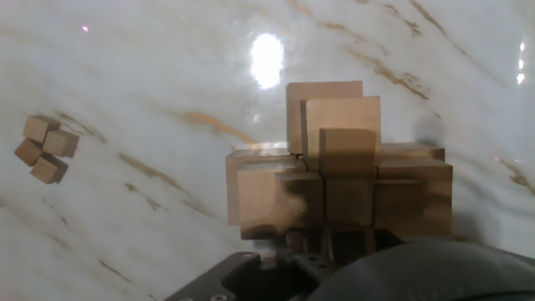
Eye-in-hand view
Prompt: Please work out how wide the small tan block seen at column 28, row 151 is. (in mm) Tell me briefly.
Response: About 19 mm across.

